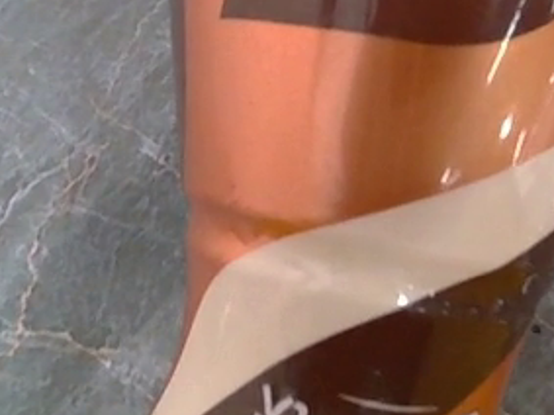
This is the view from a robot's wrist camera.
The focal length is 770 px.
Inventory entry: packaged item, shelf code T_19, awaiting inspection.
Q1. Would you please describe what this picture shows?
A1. The picture is a close-up of a shiny orange-brown container or package with cream and dark brown areas, set against a grey surface.

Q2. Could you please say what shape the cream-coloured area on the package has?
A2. It is a curved, sweeping band.

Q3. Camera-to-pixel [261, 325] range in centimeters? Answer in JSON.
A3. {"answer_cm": 6.8}

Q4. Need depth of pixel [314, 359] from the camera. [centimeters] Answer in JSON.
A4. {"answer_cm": 6.6}

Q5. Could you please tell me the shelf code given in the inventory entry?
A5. The shelf code is T_19.

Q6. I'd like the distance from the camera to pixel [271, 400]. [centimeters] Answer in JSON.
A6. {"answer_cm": 6.8}

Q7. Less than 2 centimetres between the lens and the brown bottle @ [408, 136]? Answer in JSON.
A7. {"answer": false}

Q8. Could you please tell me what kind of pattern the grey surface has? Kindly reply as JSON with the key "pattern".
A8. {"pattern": "marble-like veins"}

